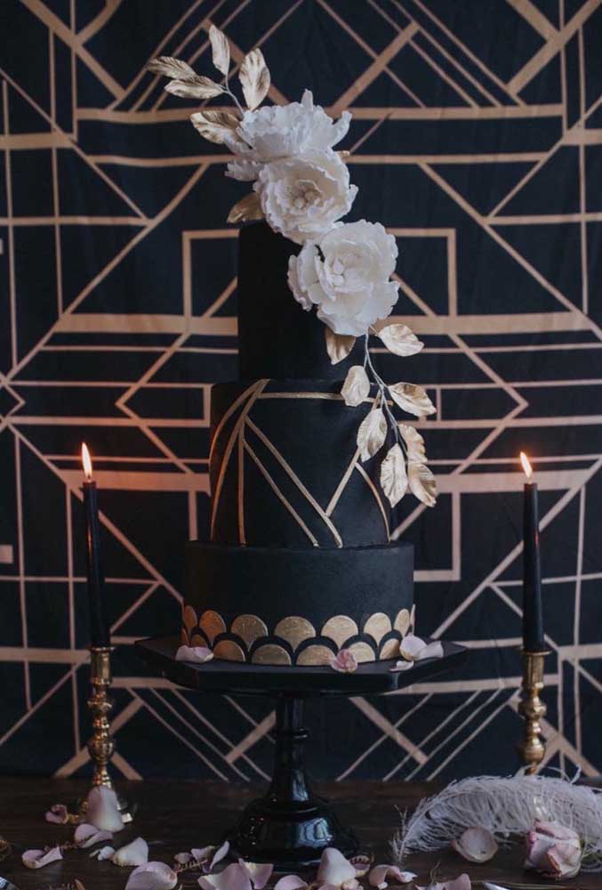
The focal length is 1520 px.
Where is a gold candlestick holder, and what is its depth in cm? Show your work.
Position in the image: (101, 724)
Endpoints: (98, 646), (126, 822)
Size in the image = sqrt((126 - 98)^2 + (822 - 646)^2) = 178 px
Actual size: about 17.2 cm
Distance = focal length * actual size / size in the image = 1520 * 17.2 / 178 = 146.9 cm
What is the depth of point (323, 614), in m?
1.292
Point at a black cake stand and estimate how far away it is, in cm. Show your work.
Position in the image: (288, 791)
Endpoints: (283, 666), (296, 866)
Size in the image = sqrt((296 - 283)^2 + (866 - 666)^2) = 200 px
Actual size: about 17.6 cm
Distance = focal length * actual size / size in the image = 1520 * 17.6 / 200 = 133.8 cm
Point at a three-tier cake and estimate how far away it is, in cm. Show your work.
Position in the image: (292, 497)
Endpoints: (264, 222), (307, 664)
Size in the image = sqrt((307 - 264)^2 + (664 - 222)^2) = 444 px
Actual size: about 38.6 cm
Distance = focal length * actual size / size in the image = 1520 * 38.6 / 444 = 132.1 cm
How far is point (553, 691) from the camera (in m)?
1.602
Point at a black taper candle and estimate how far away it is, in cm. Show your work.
Position in the image: (94, 559)
Endpoints: (84, 445), (100, 644)
Size in the image = sqrt((100 - 84)^2 + (644 - 445)^2) = 200 px
Actual size: about 19.1 cm
Distance = focal length * actual size / size in the image = 1520 * 19.1 / 200 = 145.2 cm
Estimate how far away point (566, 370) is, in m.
1.603
